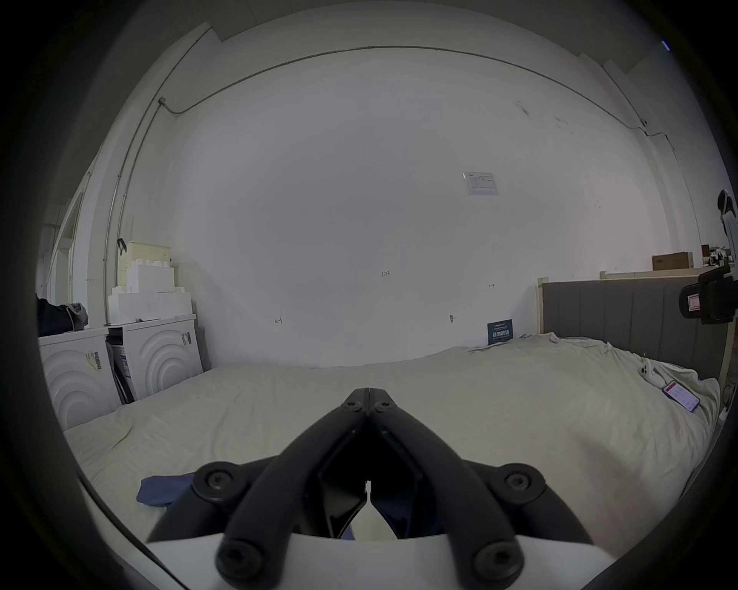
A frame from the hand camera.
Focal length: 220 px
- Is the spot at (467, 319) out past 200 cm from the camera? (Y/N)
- N
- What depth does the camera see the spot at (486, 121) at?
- roughly 110.0 cm
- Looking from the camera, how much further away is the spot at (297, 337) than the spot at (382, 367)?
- roughly 17.8 cm
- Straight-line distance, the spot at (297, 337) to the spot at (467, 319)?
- roughly 96.5 cm
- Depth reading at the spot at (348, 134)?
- roughly 113.9 cm
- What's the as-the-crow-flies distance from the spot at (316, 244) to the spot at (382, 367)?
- roughly 73.8 cm
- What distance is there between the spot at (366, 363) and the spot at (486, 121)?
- roughly 186.1 cm
